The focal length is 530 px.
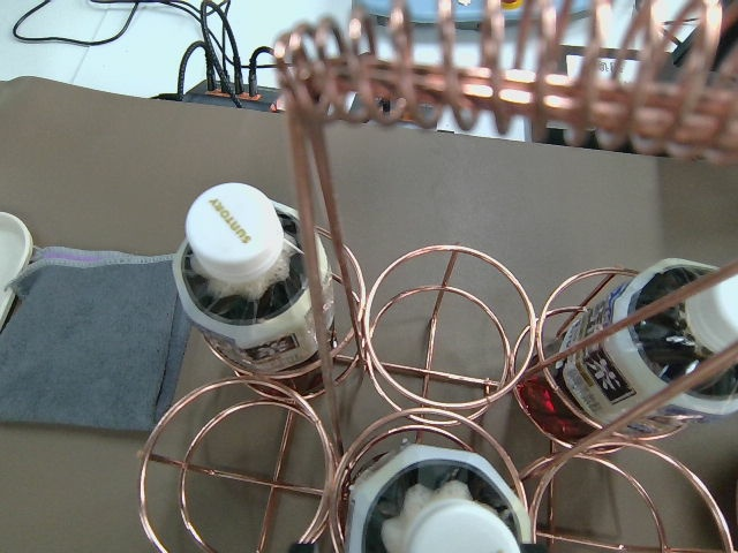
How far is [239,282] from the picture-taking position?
19.8 cm

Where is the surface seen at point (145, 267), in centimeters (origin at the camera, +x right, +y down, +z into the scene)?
(-16.5, -0.5, 39.1)

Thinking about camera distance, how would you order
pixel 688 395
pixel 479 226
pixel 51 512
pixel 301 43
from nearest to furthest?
pixel 301 43, pixel 688 395, pixel 51 512, pixel 479 226

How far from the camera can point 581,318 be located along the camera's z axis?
0.261 m

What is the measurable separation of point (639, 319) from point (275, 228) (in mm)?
137

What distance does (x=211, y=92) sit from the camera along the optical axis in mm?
565

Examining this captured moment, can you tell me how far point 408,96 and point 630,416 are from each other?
0.578 ft

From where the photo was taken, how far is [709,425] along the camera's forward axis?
358mm

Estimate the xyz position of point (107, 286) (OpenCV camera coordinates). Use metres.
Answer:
(-0.190, 0.008, 0.386)

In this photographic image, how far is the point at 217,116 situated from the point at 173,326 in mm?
192

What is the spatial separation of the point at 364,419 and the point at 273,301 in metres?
0.176

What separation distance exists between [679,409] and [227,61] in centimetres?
57.4

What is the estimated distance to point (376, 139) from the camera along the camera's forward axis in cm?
45.0

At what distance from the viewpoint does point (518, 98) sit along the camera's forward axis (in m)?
0.069

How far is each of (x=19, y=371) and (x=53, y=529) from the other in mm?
104

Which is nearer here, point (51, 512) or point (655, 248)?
point (51, 512)

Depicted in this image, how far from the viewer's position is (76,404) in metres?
0.350

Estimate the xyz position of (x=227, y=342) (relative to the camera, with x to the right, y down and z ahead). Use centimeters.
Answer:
(-5.9, 2.8, 22.2)

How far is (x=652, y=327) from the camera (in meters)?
0.199

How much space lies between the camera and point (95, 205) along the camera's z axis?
0.423 metres

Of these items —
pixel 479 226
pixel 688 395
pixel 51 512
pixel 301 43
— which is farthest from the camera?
pixel 479 226

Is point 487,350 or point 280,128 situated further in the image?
point 280,128

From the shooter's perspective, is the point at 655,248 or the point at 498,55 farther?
the point at 655,248
